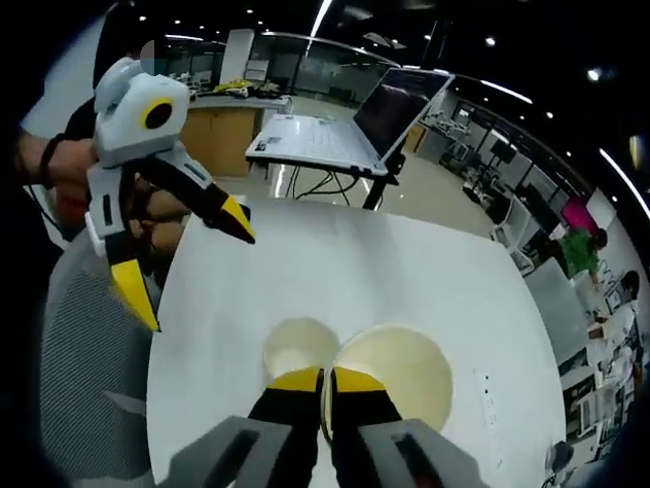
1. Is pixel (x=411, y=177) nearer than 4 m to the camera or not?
yes
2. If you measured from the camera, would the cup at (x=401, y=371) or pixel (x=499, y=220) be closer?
The cup at (x=401, y=371) is closer to the camera.
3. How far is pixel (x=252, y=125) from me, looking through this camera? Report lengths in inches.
Maybe 55.2 in.
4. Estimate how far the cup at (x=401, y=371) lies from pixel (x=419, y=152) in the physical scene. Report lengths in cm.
Around 467.2 cm.
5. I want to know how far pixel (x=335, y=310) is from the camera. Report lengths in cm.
Around 33.9 cm.
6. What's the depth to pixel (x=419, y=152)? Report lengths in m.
Roughly 3.894 m.
